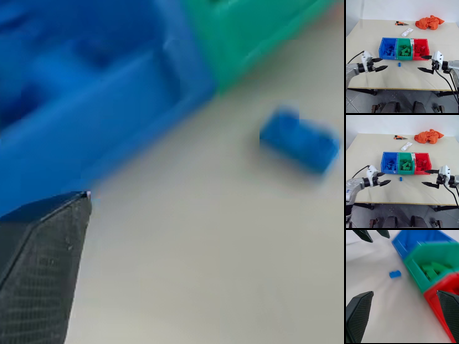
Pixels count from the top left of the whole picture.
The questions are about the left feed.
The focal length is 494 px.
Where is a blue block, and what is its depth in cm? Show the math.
Location: (299, 139)
Edge pixels: (269, 121), (333, 158)
Size in pixels = √((333 − 269)² + (158 − 121)²) = 74 px
Real size ≈ 2.9 cm
Depth = focal length × real size ÷ size in pixels = 494 × 2.9 ÷ 74 = 19.4 cm
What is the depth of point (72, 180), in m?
0.143
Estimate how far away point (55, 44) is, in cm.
19.9
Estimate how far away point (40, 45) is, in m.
0.199
